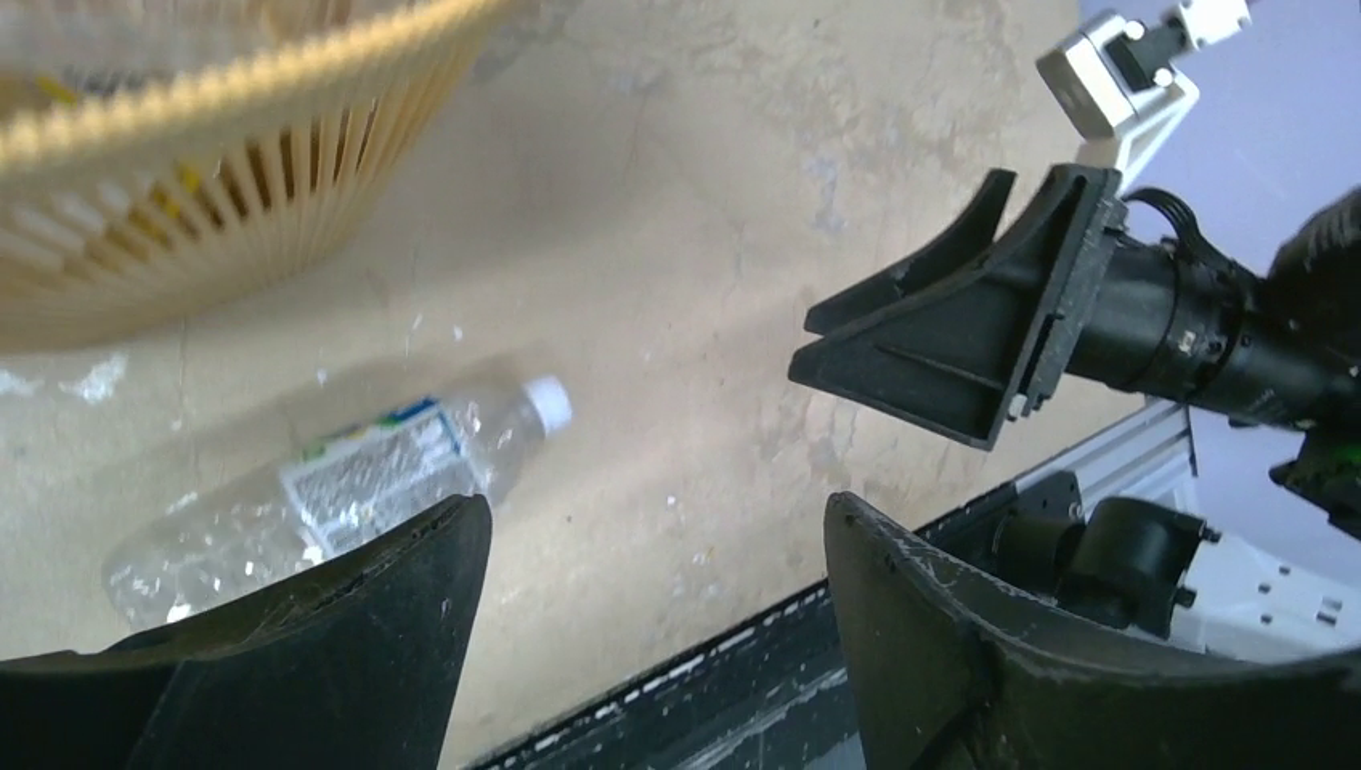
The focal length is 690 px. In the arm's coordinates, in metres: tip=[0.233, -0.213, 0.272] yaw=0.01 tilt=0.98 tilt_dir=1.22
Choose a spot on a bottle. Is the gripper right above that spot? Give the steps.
Bottle: pixel (304, 509)
Where the gripper would land: (454, 455)
Error right in the picture ≈ -0.068 m
Error up in the picture ≈ -0.026 m
Picture right, in the arm's axes = (cos(yaw), sin(yaw)) = (cos(0.01), sin(0.01)) = (1.000, 0.010)
Picture up, in the arm's axes = (-sin(yaw), cos(yaw)) = (-0.010, 1.000)
Move = error right × picture right + error up × picture up = -0.068 × (1.000, 0.010) + (-0.026) × (-0.010, 1.000) = (-0.068, -0.027) m
New position = tip + move = (0.233, -0.213) + (-0.068, -0.027) = (0.165, -0.240) m
Length of the move = √((-0.068)² + (-0.027)²) = 0.073 m
Lined up (within 0.02 m)? 0.073 ≥ 0.02, so no
